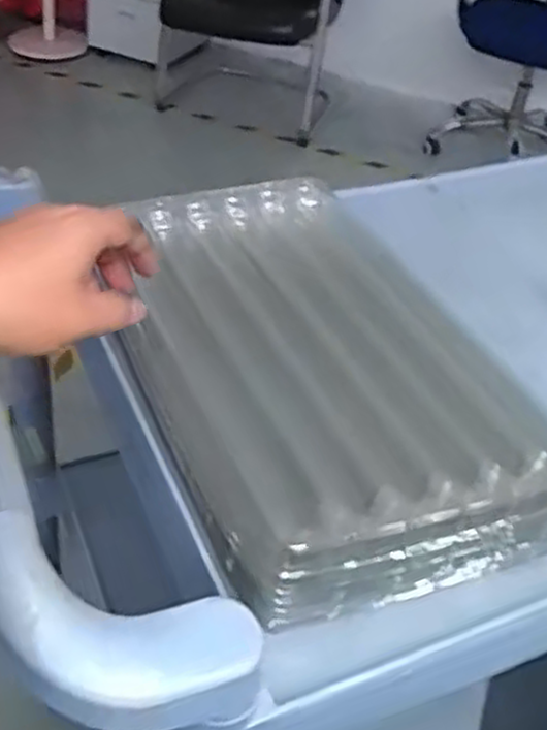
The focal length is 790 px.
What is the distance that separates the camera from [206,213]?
69.5cm

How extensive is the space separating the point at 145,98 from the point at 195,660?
2.393 m

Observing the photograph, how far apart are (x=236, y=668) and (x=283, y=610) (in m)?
0.084

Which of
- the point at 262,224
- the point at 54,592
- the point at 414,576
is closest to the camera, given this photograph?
the point at 54,592

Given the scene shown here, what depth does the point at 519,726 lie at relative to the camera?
76.2 centimetres

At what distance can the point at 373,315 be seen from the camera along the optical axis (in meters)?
0.615

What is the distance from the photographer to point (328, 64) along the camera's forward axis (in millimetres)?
2553

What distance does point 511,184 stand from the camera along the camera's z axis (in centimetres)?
90.1

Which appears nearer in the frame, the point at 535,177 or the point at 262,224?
the point at 262,224

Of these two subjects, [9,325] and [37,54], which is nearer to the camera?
[9,325]

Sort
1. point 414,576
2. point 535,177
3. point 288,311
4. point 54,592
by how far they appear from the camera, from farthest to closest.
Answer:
point 535,177
point 288,311
point 414,576
point 54,592

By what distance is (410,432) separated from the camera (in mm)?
570

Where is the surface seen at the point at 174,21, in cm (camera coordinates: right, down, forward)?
(-32.1, -112.5, 243.9)

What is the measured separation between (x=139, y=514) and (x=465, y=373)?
1.626 feet

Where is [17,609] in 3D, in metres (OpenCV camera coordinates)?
(-0.108, 0.101, 0.337)

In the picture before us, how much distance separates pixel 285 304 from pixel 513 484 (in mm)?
221

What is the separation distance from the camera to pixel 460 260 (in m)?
0.823

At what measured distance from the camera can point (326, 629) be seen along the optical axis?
0.473 metres

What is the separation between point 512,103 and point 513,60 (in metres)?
0.135

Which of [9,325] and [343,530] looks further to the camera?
[343,530]

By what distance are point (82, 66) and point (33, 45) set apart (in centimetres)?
22.3

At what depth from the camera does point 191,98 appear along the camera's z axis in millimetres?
2505

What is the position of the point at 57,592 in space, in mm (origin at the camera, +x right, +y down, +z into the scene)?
(-95, 97, 350)
